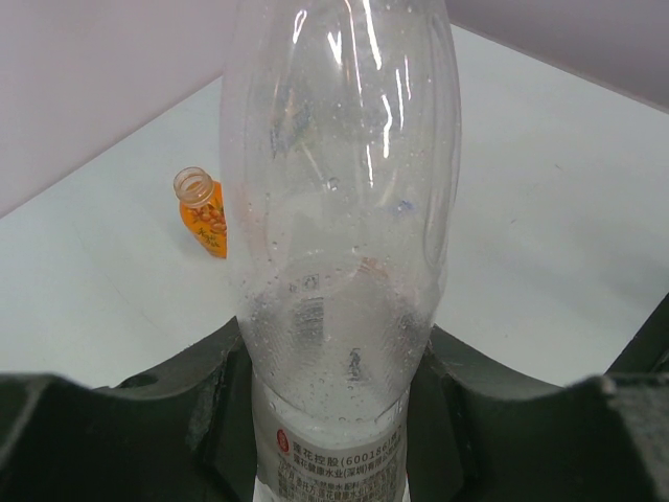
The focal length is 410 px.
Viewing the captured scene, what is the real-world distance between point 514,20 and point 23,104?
0.76 metres

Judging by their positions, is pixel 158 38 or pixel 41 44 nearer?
pixel 41 44

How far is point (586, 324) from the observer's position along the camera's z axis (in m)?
0.41

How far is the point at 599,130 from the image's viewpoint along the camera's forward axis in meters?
0.53

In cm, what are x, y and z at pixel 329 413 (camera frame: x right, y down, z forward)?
(-0.2, 3.5, 8.9)

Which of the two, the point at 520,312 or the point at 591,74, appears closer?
the point at 520,312

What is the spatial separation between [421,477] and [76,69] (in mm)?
679

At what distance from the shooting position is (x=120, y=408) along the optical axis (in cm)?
4.5

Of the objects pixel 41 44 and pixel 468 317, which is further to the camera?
pixel 41 44

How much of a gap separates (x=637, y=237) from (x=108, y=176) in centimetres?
71.2

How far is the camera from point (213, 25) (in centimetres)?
65.8

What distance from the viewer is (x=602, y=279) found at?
430 millimetres

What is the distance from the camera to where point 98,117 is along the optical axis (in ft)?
2.04

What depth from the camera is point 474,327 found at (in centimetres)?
42.3

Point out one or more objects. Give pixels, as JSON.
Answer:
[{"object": "clear bottle", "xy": [341, 210]}]

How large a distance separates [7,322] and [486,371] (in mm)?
622

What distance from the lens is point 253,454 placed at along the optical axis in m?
0.11

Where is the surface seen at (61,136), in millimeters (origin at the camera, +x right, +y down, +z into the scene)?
(-412, -175, 601)
